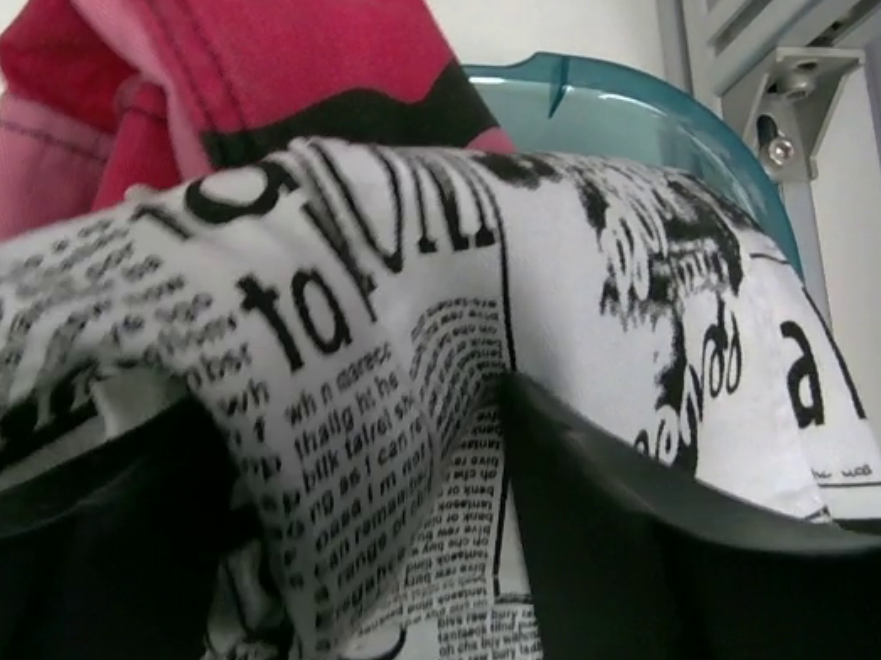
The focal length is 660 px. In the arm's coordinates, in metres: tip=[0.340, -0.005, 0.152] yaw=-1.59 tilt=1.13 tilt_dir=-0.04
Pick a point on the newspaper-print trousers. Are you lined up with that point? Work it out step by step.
Newspaper-print trousers: at (354, 278)
Where the gripper would land if lowered straight down: (370, 389)
Error right in the image ~ -0.004 m
Error up in the image ~ 0.012 m
Image right, in the arm's axes = (cos(yaw), sin(yaw)) = (cos(-1.59), sin(-1.59)) = (-0.019, -1.000)
Image up, in the arm's axes = (-sin(yaw), cos(yaw)) = (1.000, -0.019)
Move = error right * image right + error up * image up = -0.004 * (-0.019, -1.000) + 0.012 * (1.000, -0.019) = (0.012, 0.004) m
Goal = tip + move = (0.340, -0.005) + (0.012, 0.004) = (0.352, -0.001) m
Length of the move = sqrt(0.012**2 + 0.004**2) = 0.013 m
Lined up (within 0.02 m)? 0.013 < 0.02, so yes
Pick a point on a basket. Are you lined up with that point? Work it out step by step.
Basket: at (640, 101)
Where the gripper would land if lowered straight down: (370, 389)
Error right in the image ~ 0.093 m
Error up in the image ~ 0.104 m
Image right, in the arm's axes = (cos(yaw), sin(yaw)) = (cos(-1.59), sin(-1.59)) = (-0.019, -1.000)
Image up, in the arm's axes = (-sin(yaw), cos(yaw)) = (1.000, -0.019)
Move = error right * image right + error up * image up = 0.093 * (-0.019, -1.000) + 0.104 * (1.000, -0.019) = (0.102, -0.095) m
Goal = tip + move = (0.340, -0.005) + (0.102, -0.095) = (0.442, -0.100) m
Length of the move = sqrt(0.102**2 + (-0.095)**2) = 0.139 m
Lined up (within 0.02 m)? 0.139 >= 0.02, so no
